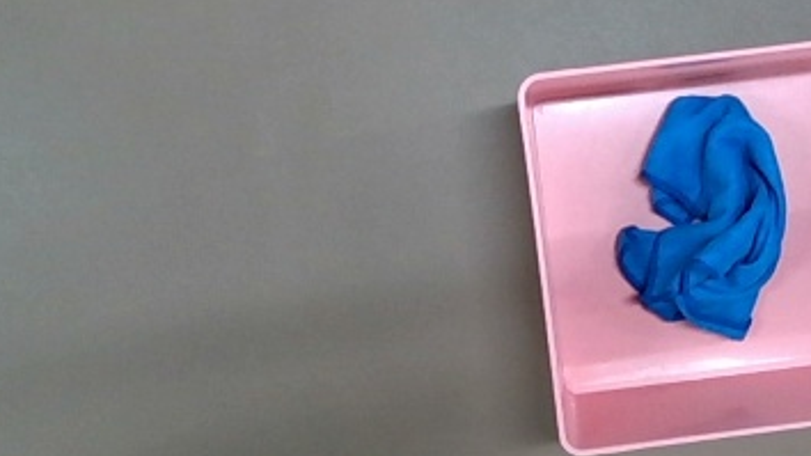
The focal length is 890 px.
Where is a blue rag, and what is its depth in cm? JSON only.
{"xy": [713, 173], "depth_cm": 59.6}
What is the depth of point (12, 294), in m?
0.642
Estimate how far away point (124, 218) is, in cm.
63.5
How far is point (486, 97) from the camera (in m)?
0.626
